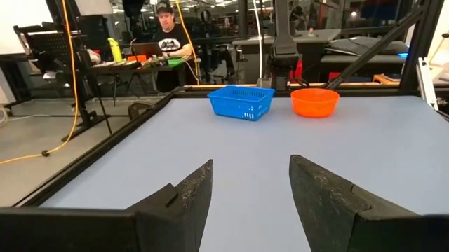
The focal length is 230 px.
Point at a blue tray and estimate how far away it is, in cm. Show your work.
Pixel: (242, 102)
Edge pixels: (210, 100), (269, 105)
Size in the image = √((269 - 210)² + (105 - 100)²) = 59 px
Physical size ≈ 16.0 cm
Distance from the camera = focal length × physical size / size in the image = 230 × 16.0 / 59 = 62.4 cm
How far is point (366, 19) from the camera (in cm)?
277.7
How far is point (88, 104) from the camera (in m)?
2.920
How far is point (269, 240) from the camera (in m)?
0.258
